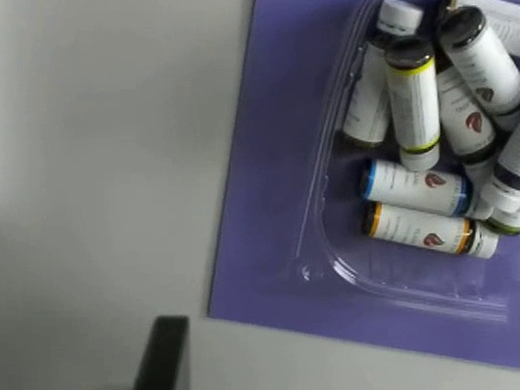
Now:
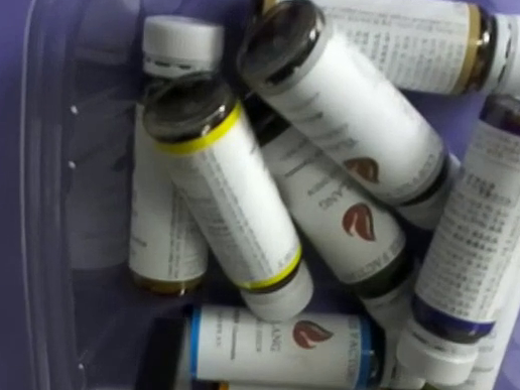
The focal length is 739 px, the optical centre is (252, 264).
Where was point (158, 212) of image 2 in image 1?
[371, 103]
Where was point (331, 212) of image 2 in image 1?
[460, 114]
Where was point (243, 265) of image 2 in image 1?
[412, 137]
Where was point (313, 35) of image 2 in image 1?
[480, 27]
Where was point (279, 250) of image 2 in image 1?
[432, 132]
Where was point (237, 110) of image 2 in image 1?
[433, 57]
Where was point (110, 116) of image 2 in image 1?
[345, 47]
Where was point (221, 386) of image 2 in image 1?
[379, 204]
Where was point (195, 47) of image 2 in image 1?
[410, 21]
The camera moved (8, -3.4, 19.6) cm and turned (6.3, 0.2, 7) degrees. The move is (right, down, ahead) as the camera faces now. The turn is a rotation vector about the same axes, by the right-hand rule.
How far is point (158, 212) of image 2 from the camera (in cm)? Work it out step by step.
Match in image 1: (371, 103)
Lens distortion: small
Without the rotation = (371, 103) rotated by (-6.3, -0.2, -7) degrees = (351, 174)
Parallax in x = 351 − 158 = 193 px
Pixels from centre = 351 − 252 = 99 px
Depth = (focal length × move right − pixels from centre × move ahead) ÷ parallax = (739 × 8 − 99 × 19.6) ÷ 193 = (5912 − 1940.4) ÷ 193 = 3971.6 ÷ 193 = 20.6 cm
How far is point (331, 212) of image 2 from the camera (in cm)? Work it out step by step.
Match in image 1: (460, 114)
Lens distortion: small
Without the rotation = (460, 114) rotated by (-6.3, -0.2, -7) degrees = (439, 174)
Parallax in x = 439 − 331 = 108 px
Pixels from centre = 439 − 252 = 187 px
Depth = (focal length × move right − pixels from centre × move ahead) ÷ parallax = (739 × 8 − 187 × 19.6) ÷ 108 = (5912 − 3665.2) ÷ 108 = 2246.8 ÷ 108 = 20.8 cm
